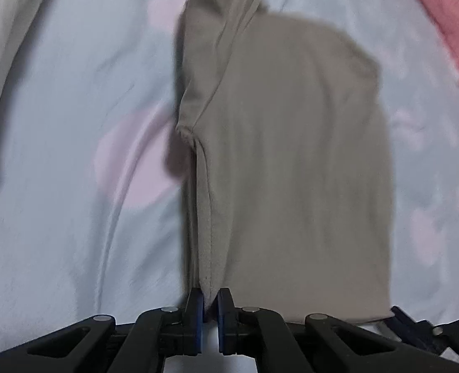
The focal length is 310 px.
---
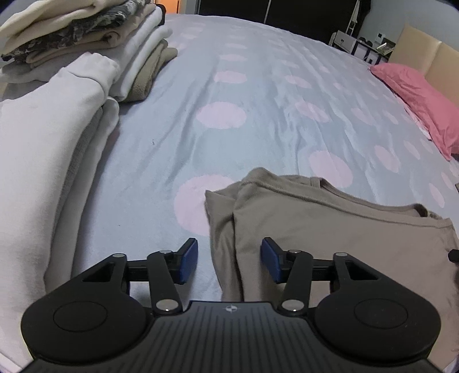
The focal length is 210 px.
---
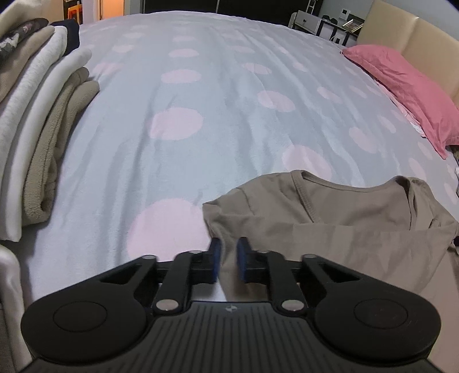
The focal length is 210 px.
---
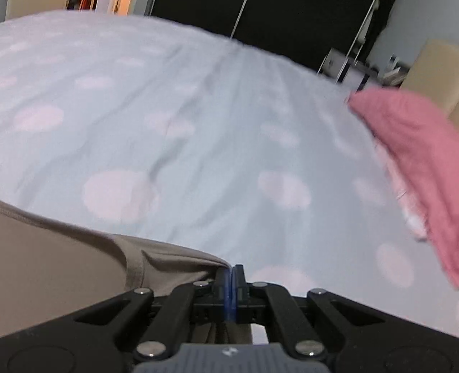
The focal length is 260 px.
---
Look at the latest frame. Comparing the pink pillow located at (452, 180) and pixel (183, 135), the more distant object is the pink pillow located at (452, 180).
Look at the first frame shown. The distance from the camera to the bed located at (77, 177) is 16.3 centimeters.
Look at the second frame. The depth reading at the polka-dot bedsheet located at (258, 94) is 36.4 centimeters.
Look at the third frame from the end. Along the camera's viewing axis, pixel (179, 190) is 20.9 centimeters out.
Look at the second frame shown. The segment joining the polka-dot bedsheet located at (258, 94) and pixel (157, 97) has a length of 18.0 centimeters.
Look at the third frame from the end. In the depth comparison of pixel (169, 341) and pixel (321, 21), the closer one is pixel (169, 341).
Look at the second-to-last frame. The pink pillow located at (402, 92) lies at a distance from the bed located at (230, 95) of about 77.8 centimeters.
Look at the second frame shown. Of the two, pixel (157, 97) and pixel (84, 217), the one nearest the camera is pixel (84, 217).
